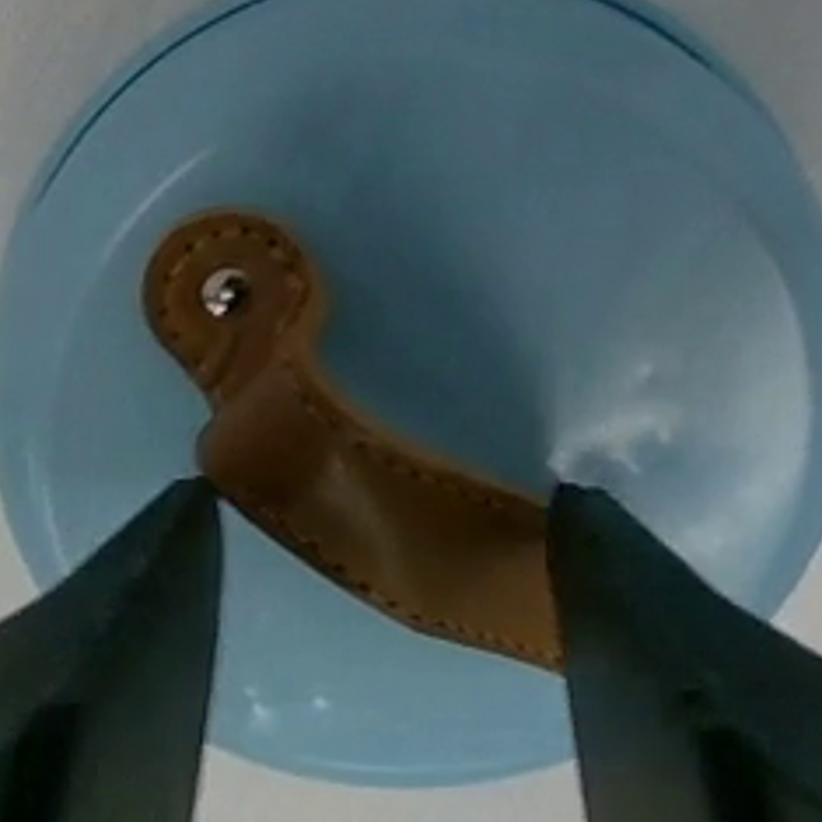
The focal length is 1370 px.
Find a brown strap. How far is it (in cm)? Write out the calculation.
Pixel: (442, 547)
Edges: (155, 253), (531, 662)
Size in pixels = sqrt((531 - 155)^2 + (662 - 253)^2) = 556 px
Physical size: about 6.3 cm
Depth = focal length * physical size / size in pixels = 1370 * 6.3 / 556 = 15.5 cm
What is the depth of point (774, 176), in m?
0.153
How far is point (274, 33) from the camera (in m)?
0.140
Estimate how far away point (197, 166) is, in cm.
14.2
